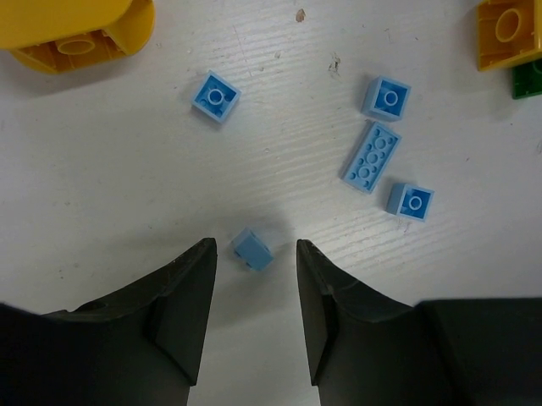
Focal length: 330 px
1. The tiny light blue brick seen at x=386, y=96 is where the green block seen at x=526, y=75 has to end up. Which way does it move, left or right?
left
2. Is a finger opening of 8 millimetres too small for the tiny light blue brick seen at x=386, y=96?
Yes.
